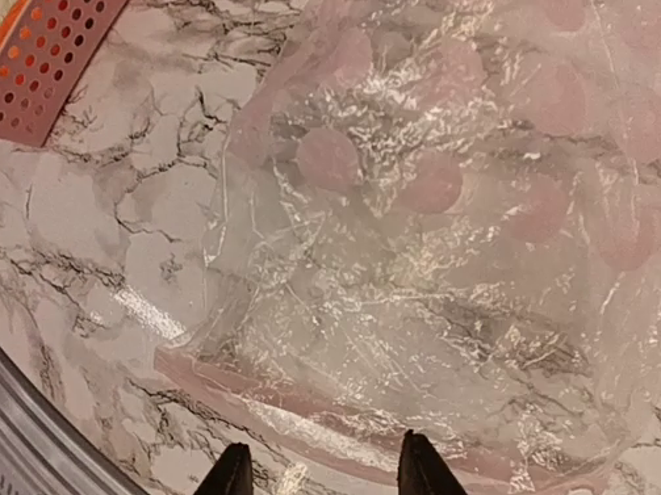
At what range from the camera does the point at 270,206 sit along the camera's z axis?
252 millimetres

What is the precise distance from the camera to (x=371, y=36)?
245mm

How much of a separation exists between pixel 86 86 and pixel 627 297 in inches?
15.09

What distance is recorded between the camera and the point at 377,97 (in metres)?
0.242

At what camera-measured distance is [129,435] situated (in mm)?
263

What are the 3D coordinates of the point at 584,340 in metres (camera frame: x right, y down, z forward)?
(0.132, 0.049, 0.208)

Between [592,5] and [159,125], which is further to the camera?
[159,125]

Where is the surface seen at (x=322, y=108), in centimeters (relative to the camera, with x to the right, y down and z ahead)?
(-0.4, -7.9, 24.9)

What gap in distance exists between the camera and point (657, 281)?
0.658 feet

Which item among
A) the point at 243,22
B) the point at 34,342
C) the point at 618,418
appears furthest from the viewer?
the point at 34,342

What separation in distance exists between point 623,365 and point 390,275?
0.453 feet

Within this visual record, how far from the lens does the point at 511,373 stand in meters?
0.216

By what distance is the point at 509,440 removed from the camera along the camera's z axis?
0.213 m

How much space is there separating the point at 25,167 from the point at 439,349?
1.088 ft

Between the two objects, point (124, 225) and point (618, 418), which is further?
point (124, 225)

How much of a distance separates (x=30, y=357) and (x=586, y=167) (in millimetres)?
395

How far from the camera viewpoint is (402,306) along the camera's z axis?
9.11 inches
